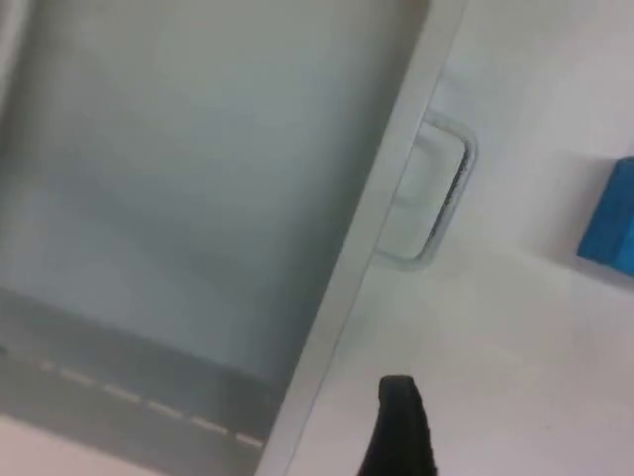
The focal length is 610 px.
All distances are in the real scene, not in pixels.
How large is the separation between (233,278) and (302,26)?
13.4 cm

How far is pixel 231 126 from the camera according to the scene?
0.317m

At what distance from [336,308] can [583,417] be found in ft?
0.494

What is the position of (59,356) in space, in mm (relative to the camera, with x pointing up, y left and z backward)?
(-60, 146, -344)

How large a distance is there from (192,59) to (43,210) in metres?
0.111

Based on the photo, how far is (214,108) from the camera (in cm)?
31.8

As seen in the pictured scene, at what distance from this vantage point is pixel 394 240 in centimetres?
31.1

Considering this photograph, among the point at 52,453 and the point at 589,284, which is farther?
the point at 52,453

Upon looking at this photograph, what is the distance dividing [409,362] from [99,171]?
19.1 cm

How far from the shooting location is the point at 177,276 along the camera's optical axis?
32.9 centimetres

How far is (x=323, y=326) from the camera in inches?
9.74

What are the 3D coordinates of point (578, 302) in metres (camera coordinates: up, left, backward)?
(-0.026, -0.126, -0.301)

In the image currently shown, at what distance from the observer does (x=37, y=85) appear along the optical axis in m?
0.300

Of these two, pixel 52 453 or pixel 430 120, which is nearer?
pixel 430 120

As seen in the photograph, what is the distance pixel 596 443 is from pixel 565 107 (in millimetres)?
166

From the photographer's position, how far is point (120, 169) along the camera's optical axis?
32.3cm

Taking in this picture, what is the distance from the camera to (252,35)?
1.018 feet

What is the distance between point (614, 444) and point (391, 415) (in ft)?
0.840

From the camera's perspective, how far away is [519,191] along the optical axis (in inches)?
11.78

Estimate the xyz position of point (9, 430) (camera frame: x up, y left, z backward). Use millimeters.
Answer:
(-105, 180, -355)
